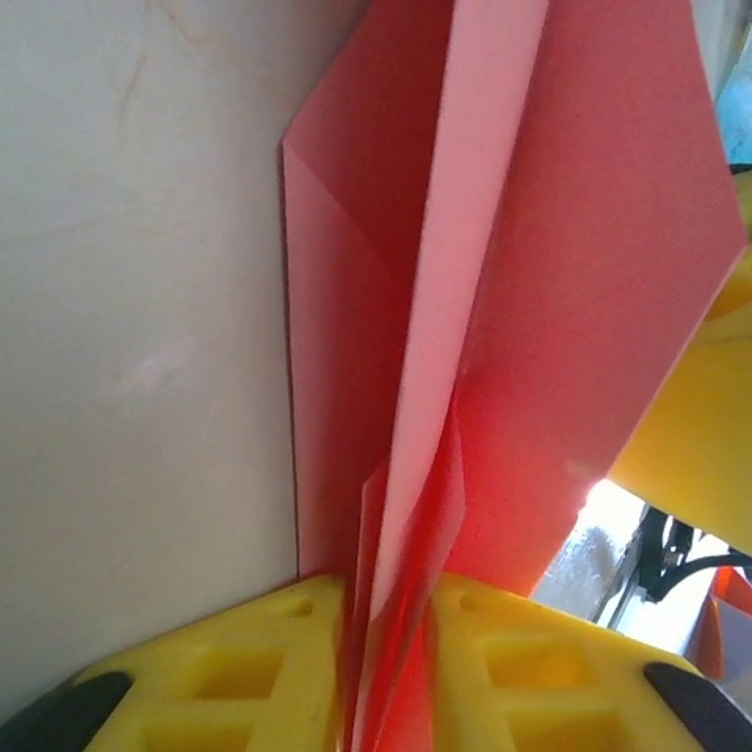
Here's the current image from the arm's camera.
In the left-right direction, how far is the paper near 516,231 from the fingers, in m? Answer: right: 0.016 metres
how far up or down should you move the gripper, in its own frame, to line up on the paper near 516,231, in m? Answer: up: 0.055 metres
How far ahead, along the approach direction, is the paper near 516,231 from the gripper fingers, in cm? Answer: 0.8 centimetres
